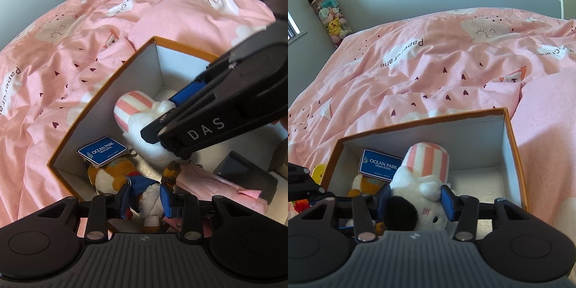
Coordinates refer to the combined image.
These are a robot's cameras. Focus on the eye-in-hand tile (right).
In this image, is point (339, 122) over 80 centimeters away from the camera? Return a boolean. False
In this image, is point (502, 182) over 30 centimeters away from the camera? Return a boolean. False
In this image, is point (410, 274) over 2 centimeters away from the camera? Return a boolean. True
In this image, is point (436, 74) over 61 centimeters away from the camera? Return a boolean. False
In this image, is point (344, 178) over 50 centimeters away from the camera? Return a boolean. False
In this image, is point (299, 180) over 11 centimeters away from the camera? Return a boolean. True
